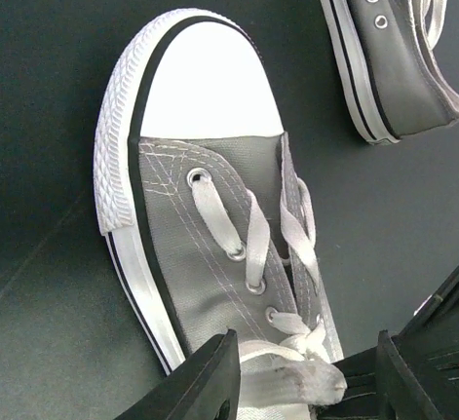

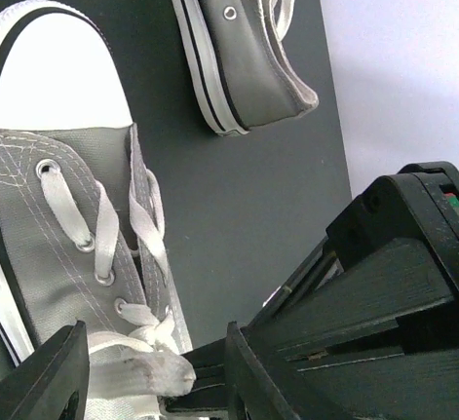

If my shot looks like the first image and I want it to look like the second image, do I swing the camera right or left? right
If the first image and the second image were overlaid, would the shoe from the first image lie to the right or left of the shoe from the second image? right
